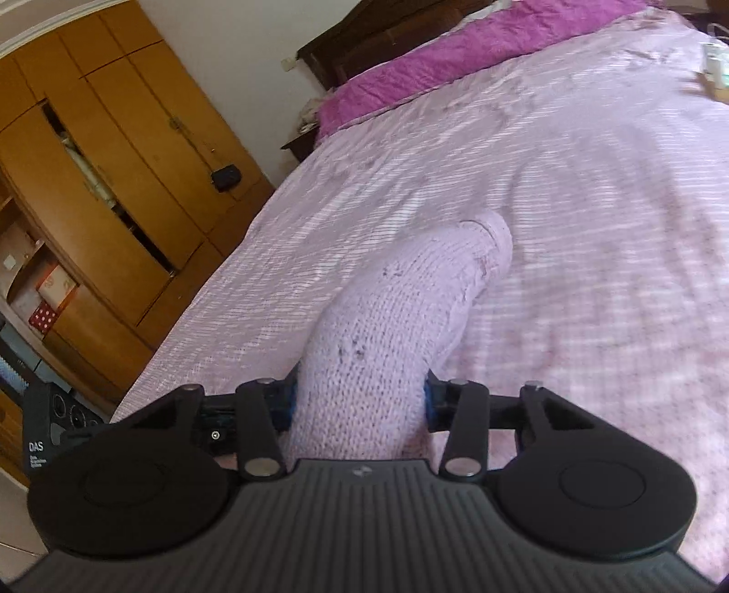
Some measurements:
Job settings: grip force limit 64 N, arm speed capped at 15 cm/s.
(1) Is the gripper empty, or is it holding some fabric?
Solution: It is holding a bunched-up piece of fabric.
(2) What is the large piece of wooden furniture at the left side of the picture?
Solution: It is a wooden wardrobe or cupboard.
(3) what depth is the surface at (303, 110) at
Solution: 2.082 m.
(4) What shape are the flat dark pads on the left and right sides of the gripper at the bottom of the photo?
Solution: Rounded, like discs
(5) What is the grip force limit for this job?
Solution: 64 N
